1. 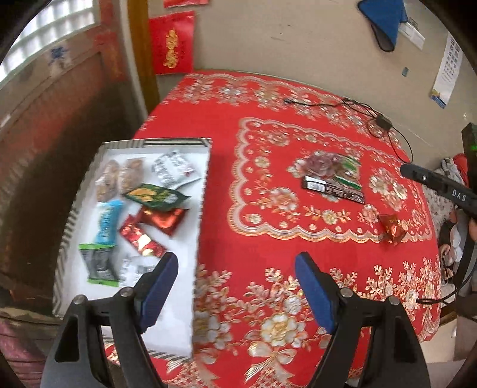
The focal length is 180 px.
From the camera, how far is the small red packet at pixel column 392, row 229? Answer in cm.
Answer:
25.0 cm
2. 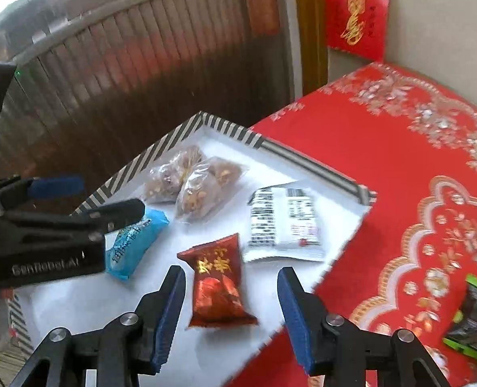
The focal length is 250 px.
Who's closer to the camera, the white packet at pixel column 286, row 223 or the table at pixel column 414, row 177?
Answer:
the white packet
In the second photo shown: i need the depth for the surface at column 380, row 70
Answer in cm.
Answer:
40.5 cm
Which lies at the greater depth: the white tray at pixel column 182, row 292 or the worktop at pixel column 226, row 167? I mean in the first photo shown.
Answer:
the worktop
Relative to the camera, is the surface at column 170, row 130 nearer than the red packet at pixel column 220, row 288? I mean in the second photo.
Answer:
nope
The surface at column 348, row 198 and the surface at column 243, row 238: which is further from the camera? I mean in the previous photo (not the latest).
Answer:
the surface at column 348, row 198
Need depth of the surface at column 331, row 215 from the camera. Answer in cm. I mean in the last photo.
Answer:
20.9 cm
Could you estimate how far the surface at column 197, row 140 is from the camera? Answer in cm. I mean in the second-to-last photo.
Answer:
28.9 cm
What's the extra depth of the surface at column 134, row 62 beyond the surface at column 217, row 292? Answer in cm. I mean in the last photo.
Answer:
18.5 cm
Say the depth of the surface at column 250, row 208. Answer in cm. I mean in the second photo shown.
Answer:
20.7 cm
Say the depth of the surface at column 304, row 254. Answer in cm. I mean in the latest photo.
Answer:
18.3 cm
